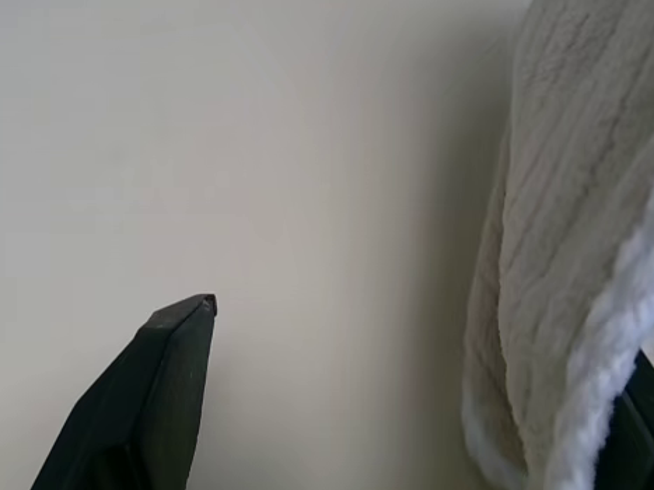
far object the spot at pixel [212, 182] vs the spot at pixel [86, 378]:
the spot at pixel [212, 182]
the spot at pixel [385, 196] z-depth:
21.0 centimetres
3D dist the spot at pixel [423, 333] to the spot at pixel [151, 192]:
11.2 centimetres
